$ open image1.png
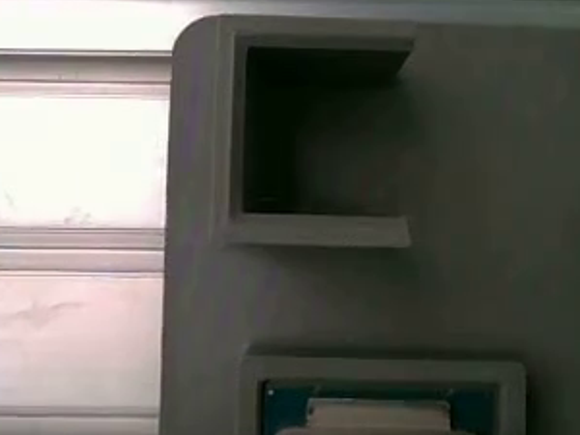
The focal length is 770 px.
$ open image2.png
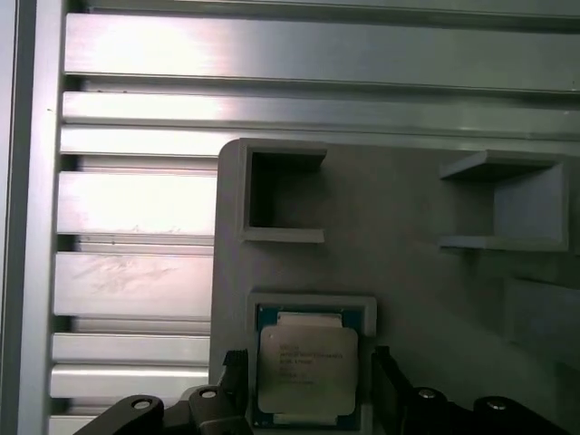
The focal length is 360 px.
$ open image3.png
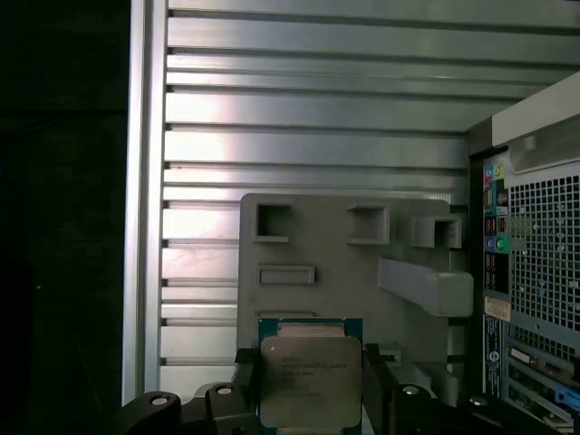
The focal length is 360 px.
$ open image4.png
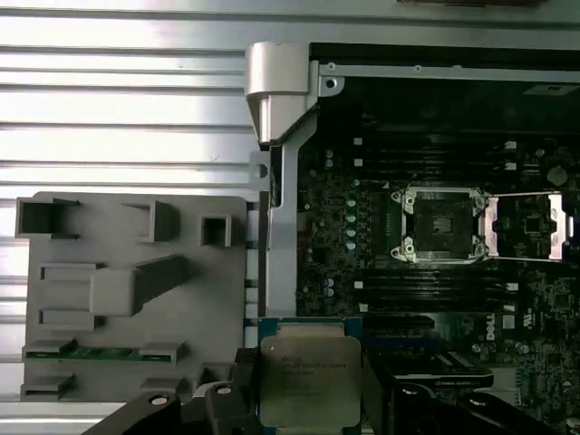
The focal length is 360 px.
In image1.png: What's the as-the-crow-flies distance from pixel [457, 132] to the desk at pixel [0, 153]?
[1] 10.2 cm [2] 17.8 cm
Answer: 1
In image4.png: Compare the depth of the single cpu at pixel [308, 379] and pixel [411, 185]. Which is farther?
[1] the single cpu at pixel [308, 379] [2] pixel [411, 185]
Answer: 2
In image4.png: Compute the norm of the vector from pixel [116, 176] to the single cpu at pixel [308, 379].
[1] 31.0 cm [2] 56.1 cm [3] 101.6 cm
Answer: 1
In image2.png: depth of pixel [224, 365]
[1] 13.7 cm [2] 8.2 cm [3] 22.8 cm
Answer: 1
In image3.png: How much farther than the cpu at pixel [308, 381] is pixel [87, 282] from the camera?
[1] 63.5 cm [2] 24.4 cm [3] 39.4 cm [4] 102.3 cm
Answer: 4
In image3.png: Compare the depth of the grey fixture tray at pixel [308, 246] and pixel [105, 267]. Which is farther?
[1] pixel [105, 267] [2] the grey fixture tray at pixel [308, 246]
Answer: 1
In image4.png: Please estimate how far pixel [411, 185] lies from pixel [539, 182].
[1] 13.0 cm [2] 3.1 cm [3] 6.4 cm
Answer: 1
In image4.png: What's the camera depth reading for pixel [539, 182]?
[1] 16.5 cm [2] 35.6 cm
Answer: 2
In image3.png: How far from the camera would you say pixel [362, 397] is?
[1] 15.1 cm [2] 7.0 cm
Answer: 1
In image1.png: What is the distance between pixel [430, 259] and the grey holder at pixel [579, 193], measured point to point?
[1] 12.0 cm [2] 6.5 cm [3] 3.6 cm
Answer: 3
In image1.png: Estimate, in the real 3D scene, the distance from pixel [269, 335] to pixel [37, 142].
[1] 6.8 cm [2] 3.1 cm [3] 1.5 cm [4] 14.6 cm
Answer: 1
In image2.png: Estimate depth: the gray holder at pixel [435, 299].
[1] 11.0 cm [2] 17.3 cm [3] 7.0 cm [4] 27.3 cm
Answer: 2
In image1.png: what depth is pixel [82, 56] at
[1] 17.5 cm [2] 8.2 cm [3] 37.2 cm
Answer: 1
